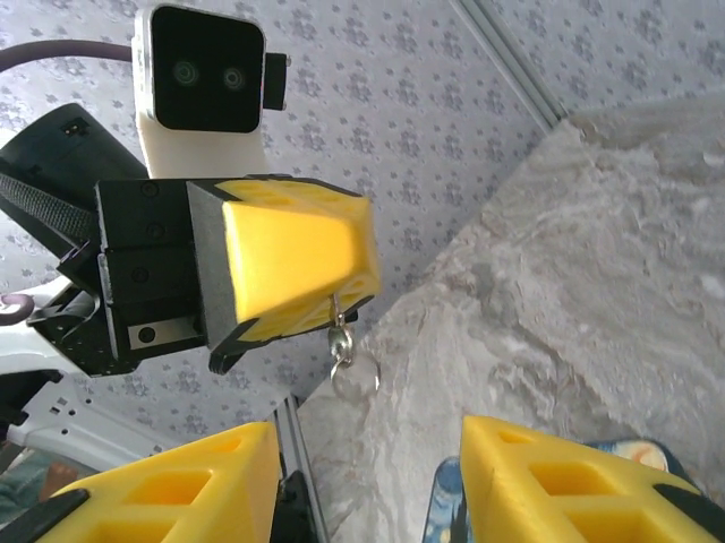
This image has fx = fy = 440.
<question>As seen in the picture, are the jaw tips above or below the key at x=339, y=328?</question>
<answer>Below</answer>
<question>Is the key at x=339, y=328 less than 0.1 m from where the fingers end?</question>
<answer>Yes</answer>
